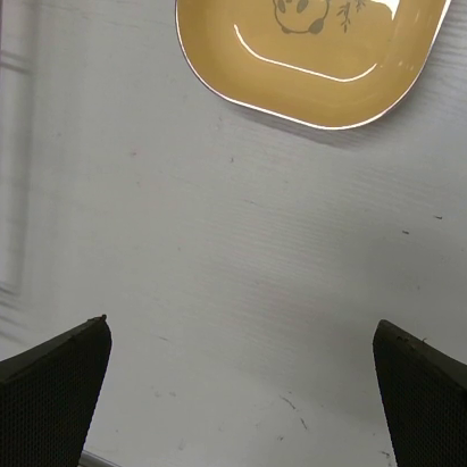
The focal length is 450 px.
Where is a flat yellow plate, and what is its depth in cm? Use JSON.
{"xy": [310, 58], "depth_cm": 27.0}
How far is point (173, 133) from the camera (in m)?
0.317
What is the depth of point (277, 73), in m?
0.276
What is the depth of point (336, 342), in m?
0.330
